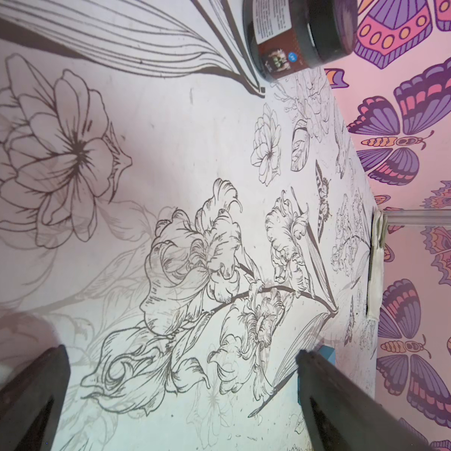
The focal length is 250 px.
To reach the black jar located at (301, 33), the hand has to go right.
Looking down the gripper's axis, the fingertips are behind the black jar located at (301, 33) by 13.9 cm.
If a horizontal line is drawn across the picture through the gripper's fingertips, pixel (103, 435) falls below it.
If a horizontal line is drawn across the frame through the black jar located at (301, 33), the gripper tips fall below it.
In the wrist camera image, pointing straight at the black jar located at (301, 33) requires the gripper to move up.
